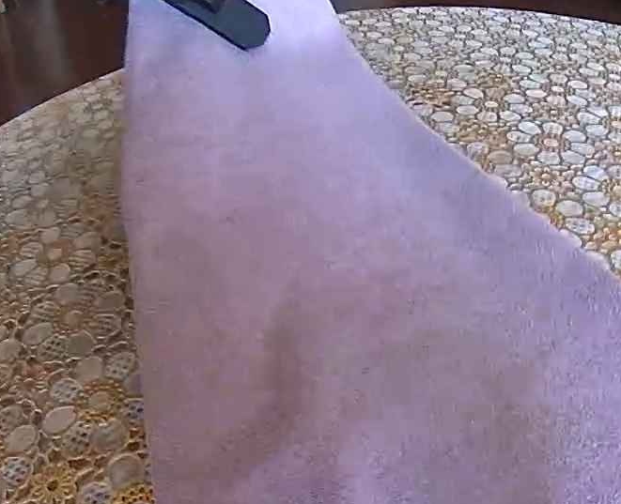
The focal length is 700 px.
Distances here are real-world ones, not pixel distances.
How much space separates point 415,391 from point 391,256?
0.157 feet

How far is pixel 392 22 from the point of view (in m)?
0.46

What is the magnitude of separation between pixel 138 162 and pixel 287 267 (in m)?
0.09

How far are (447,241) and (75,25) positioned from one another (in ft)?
7.53

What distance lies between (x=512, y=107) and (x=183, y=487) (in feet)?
0.85

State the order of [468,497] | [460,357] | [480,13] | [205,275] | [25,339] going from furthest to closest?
[480,13] → [25,339] → [205,275] → [460,357] → [468,497]

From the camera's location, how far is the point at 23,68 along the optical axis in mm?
1968

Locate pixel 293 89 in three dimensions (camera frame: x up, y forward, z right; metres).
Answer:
(0.067, 0.282, -0.008)

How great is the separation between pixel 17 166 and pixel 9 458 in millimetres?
202

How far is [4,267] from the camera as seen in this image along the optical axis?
0.28 meters

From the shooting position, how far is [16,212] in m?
0.32

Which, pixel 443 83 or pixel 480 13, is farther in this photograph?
pixel 480 13

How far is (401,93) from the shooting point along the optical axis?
0.36 metres

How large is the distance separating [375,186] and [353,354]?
0.217ft

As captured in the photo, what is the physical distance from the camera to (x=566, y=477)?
146 millimetres

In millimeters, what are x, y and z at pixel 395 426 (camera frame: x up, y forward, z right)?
(-41, 162, 20)

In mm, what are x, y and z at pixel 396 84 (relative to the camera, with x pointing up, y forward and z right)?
(92, 371, 44)

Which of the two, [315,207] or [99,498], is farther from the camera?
[315,207]

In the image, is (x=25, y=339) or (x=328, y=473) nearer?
(x=328, y=473)

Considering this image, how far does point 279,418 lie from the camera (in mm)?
168

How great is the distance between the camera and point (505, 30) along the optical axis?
434 mm

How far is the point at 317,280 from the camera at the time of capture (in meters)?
0.20

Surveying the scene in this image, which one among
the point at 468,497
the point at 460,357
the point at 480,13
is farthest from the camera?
the point at 480,13
